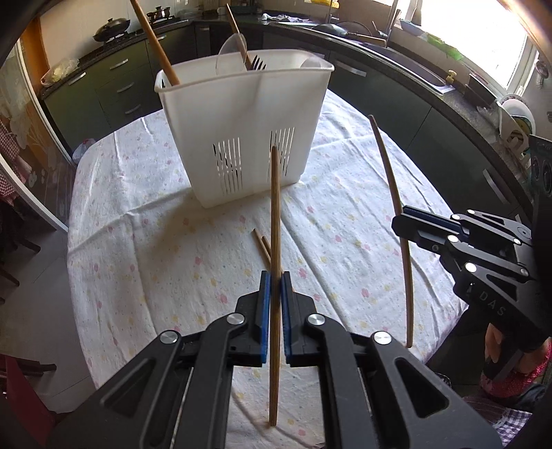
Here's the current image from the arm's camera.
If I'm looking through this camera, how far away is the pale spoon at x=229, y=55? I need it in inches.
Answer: 5.7 in
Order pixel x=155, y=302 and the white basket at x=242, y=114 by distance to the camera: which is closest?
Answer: the white basket at x=242, y=114
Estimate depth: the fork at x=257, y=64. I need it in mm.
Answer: 160 mm
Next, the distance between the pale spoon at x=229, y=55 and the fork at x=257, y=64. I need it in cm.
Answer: 2.9 cm
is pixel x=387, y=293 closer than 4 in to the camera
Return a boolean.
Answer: false
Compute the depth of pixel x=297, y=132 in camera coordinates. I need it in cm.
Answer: 19.3 cm
